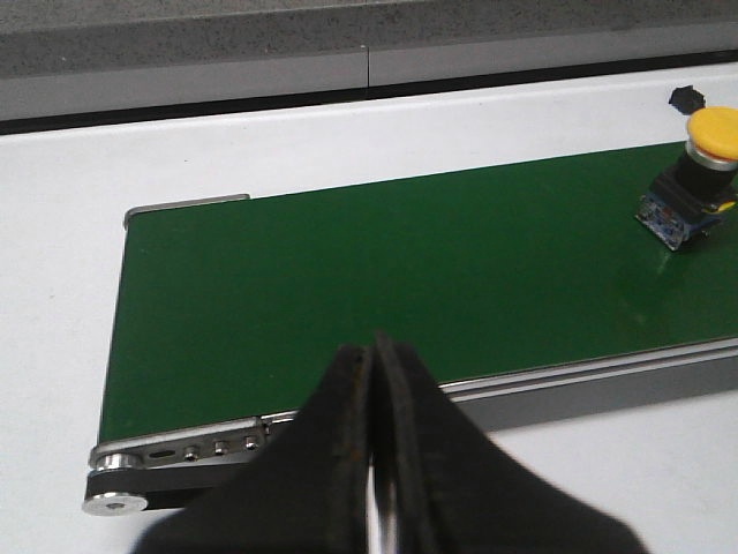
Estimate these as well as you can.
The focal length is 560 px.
please estimate depth for the surface at (x=399, y=356)
[mm] -> Approximately 104 millimetres
Estimate the camera's range to the surface at (x=594, y=344). [mm] -> Approximately 295 millimetres
What's the camera's distance to the surface at (x=672, y=461) (mm)? -> Approximately 322 millimetres
Report the point-to-point distance between the surface at (x=605, y=315) and the surface at (x=594, y=344). [mm] -> Approximately 20 millimetres
Estimate depth: the surface at (x=50, y=62). [mm] -> Approximately 475 millimetres
Compute the depth of the surface at (x=93, y=401) in camera coordinates. [mm] -> Approximately 353 millimetres
